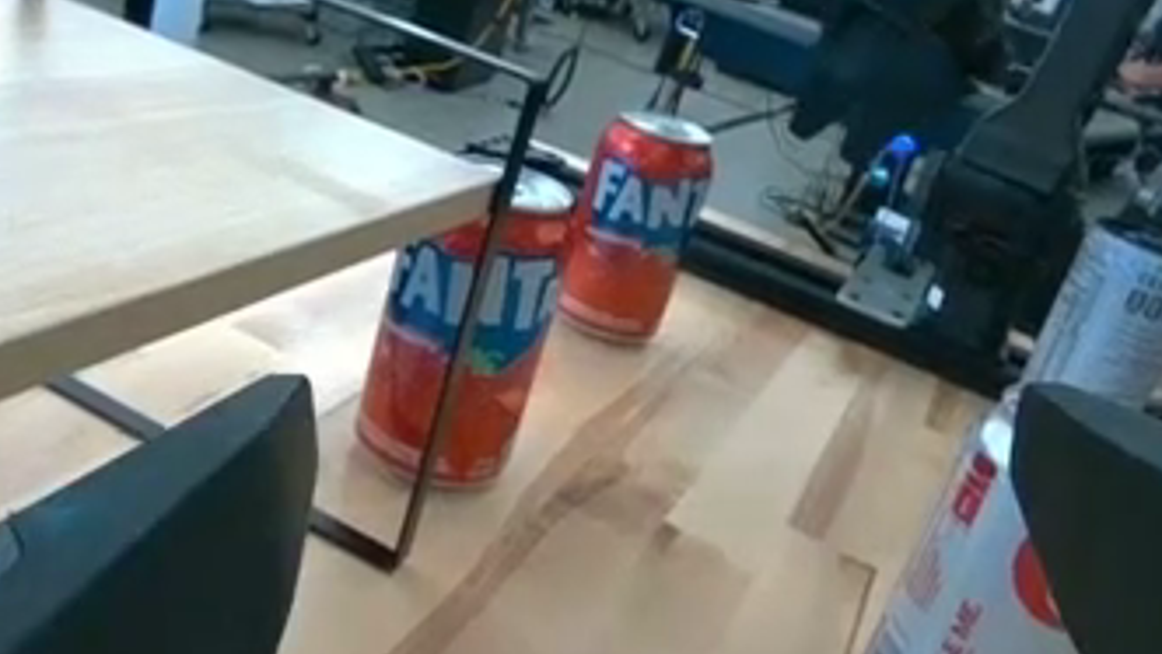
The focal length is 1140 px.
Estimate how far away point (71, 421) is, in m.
0.430
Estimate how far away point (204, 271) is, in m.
0.231
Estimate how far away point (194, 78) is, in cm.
36.0
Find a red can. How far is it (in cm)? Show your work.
Pixel: (652, 152)
Edges: (597, 334), (669, 118)
Apparent span = √((669 − 597)² + (334 − 118)²) = 228 px
Real span ≈ 12.9 cm
Depth = focal length × real span / apparent span = 1140 × 12.9 / 228 = 64.5 cm
